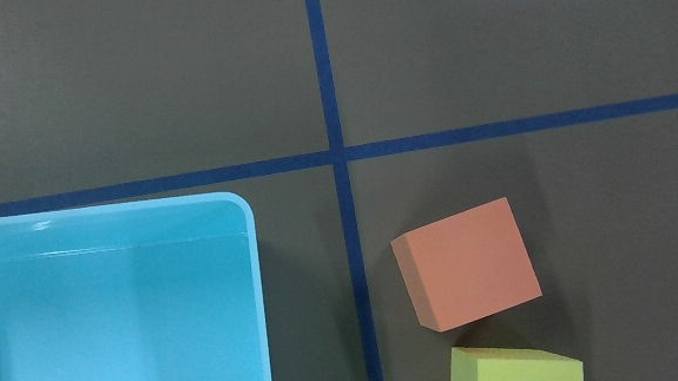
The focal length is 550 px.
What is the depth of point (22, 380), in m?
0.372
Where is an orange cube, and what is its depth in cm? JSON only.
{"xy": [463, 263], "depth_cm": 31.6}
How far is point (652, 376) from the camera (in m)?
0.368
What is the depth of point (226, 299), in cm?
37.3
